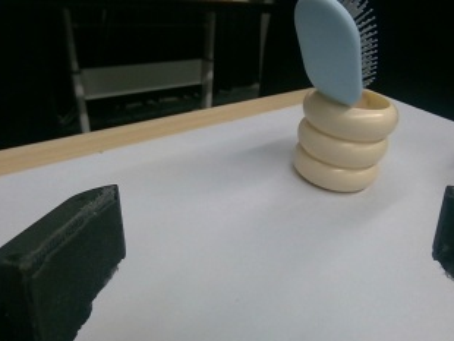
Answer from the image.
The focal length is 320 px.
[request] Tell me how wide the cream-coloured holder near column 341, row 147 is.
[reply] 9.7 centimeters
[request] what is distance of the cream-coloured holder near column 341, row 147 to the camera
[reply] 32.8 centimeters
